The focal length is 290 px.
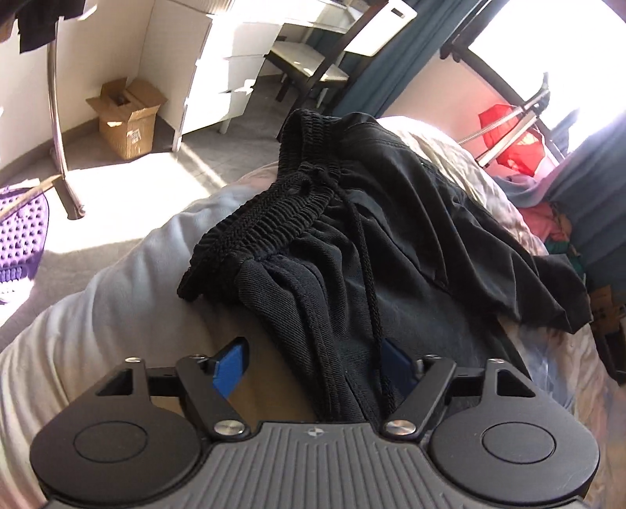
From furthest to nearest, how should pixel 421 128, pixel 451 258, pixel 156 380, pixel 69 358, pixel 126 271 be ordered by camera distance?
pixel 421 128, pixel 451 258, pixel 126 271, pixel 69 358, pixel 156 380

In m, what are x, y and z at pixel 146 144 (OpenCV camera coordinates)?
(-0.704, -0.533, 1.000)

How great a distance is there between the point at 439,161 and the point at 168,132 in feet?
3.85

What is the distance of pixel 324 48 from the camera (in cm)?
145.6

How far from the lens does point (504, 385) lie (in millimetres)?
78

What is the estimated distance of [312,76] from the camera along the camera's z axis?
3.779 feet

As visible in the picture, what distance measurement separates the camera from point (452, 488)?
0.04 meters

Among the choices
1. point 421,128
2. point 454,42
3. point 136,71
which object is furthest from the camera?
point 454,42

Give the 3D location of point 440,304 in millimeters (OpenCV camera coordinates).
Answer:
(149, 38, 328)

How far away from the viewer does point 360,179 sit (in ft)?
1.13

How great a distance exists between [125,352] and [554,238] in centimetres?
180.8

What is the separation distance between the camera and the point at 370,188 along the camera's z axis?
345 millimetres

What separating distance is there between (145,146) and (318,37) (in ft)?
4.15

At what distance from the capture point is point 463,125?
149.9 centimetres

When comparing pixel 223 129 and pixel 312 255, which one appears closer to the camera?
pixel 312 255

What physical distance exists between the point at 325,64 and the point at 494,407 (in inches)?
55.31

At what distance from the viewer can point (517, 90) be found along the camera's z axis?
1267 millimetres

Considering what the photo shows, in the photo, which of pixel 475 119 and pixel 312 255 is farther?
pixel 475 119

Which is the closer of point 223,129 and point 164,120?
point 164,120

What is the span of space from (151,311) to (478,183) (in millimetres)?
713

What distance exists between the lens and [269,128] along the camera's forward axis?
152.1 cm

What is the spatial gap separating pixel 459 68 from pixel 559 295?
5.089 ft

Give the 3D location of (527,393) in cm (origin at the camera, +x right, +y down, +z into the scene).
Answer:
(6.6, 3.8, 6.8)
